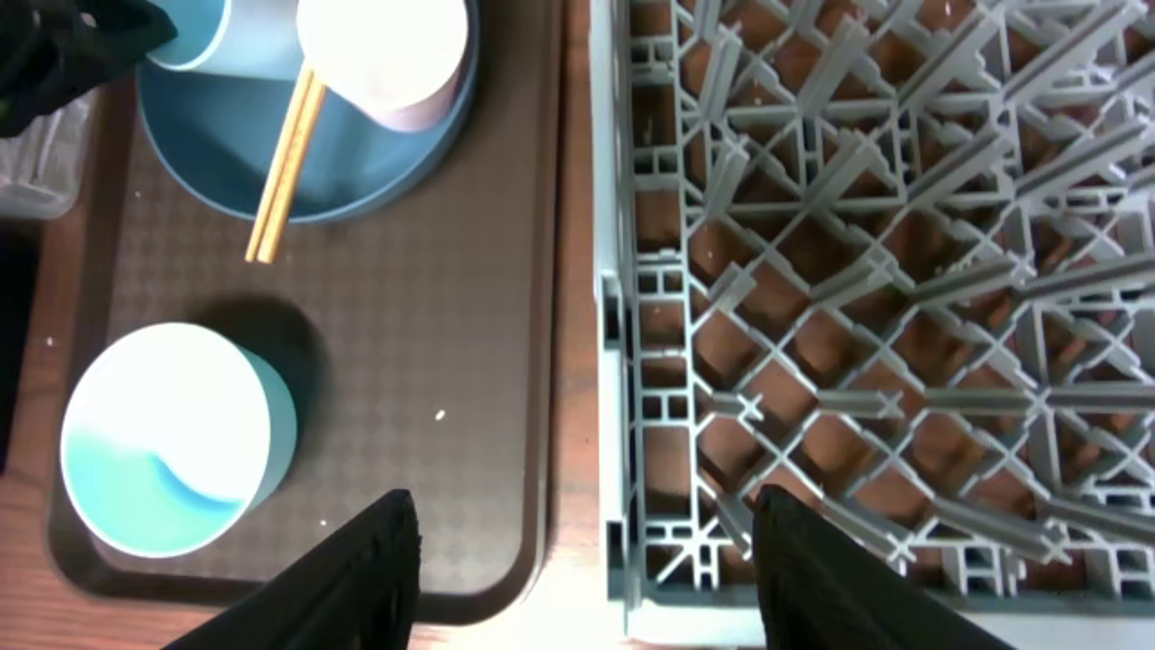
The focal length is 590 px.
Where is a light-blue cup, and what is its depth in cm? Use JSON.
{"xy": [177, 439], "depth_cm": 34.8}
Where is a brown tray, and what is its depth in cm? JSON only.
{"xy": [394, 315], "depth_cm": 34.5}
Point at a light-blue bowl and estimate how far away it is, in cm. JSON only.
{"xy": [213, 116], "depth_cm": 36.0}
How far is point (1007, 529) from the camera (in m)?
0.23
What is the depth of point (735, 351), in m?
0.32
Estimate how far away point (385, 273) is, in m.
0.35
